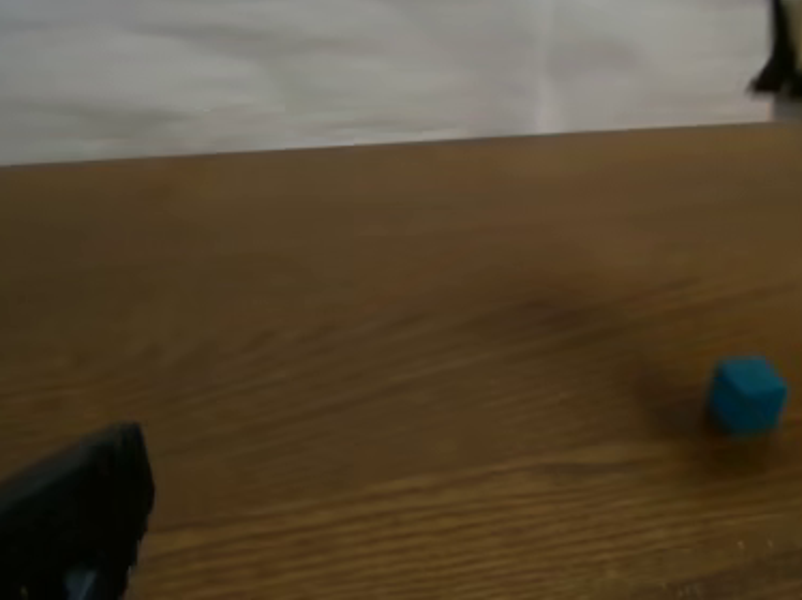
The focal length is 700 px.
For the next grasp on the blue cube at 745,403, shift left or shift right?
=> Right.
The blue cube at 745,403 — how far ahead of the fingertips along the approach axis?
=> Approx. 8.0 inches.
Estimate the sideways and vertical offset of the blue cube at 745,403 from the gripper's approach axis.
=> Right 4.8 inches, down 6.4 inches.
